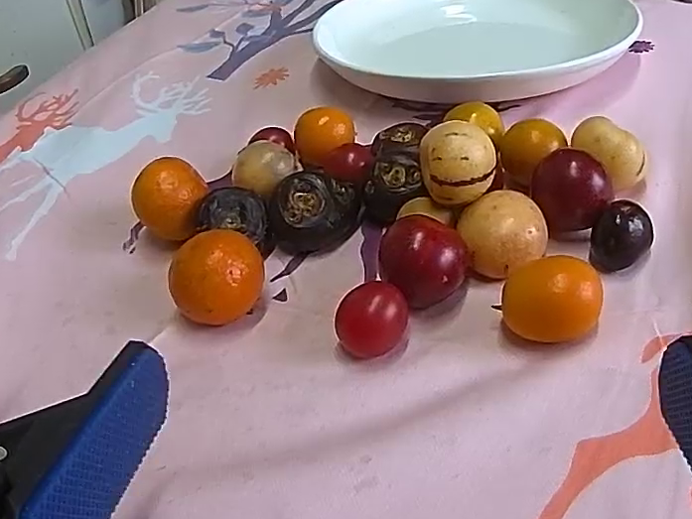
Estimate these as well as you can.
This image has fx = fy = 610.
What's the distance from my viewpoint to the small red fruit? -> 236 millimetres.
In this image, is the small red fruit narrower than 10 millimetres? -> No.
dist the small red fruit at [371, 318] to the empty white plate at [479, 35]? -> 327 millimetres.
